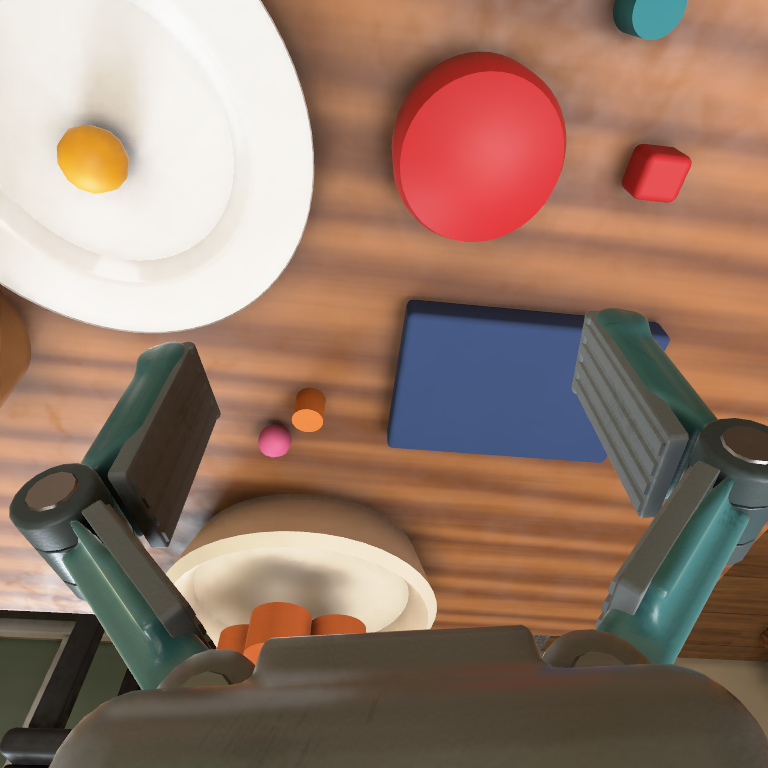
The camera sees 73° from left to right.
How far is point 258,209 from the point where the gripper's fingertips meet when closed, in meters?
0.24

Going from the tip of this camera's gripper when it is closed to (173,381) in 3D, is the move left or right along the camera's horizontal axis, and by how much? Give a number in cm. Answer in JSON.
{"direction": "left", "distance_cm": 4.9}

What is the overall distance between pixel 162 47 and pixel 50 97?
0.08 meters

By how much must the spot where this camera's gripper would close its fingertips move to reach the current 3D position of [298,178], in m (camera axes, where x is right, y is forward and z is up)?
(-0.054, 0.183, 0.121)

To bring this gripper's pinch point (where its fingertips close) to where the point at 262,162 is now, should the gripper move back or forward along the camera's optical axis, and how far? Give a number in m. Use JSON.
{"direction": "forward", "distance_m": 0.179}

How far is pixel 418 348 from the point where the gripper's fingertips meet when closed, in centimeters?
25.7

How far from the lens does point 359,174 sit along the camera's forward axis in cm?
33.7

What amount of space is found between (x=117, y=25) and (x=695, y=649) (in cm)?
300.3

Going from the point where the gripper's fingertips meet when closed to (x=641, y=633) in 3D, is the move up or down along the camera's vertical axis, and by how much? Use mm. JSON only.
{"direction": "down", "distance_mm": 41}

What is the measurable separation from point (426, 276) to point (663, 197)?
15.8 cm

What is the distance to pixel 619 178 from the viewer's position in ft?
1.11

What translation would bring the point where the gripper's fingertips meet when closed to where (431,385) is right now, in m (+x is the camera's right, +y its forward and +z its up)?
(0.036, 0.278, -0.007)

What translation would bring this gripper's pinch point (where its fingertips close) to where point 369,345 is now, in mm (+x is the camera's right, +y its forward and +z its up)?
(-13, 285, 26)

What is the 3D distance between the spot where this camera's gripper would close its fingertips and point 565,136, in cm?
22.8

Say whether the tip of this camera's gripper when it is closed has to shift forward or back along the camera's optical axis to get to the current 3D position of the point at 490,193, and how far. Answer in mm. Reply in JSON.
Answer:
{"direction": "forward", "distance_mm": 158}

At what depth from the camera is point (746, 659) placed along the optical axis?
2472 mm

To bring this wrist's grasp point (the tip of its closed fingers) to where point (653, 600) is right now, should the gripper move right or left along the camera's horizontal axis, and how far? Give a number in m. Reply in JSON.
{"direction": "right", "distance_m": 0.036}

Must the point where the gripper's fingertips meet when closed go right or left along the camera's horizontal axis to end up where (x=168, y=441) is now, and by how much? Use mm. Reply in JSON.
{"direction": "left", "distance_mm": 49}

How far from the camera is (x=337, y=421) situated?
1.556ft

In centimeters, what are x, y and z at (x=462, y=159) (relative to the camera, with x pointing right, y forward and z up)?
(4.3, 28.3, 12.2)
